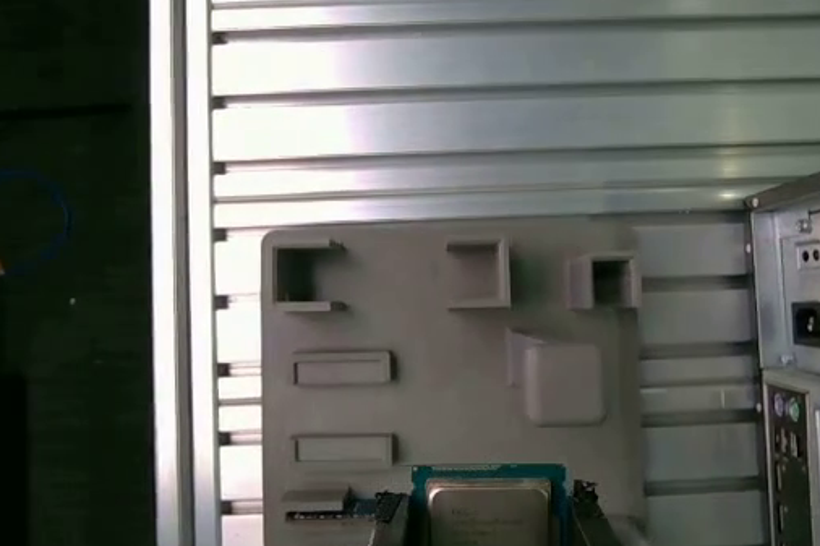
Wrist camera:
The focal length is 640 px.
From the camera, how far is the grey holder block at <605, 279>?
364 mm.

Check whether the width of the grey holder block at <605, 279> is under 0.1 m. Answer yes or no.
Yes.

